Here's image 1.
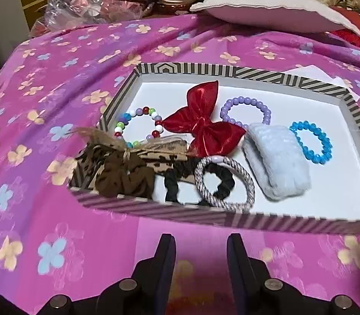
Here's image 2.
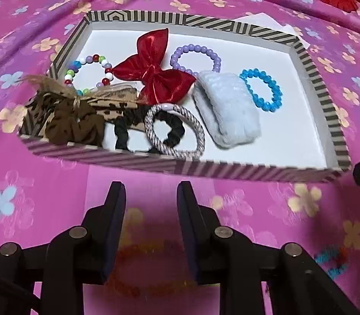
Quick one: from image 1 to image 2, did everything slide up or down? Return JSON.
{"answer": "up"}
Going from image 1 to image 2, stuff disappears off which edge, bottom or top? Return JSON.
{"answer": "top"}
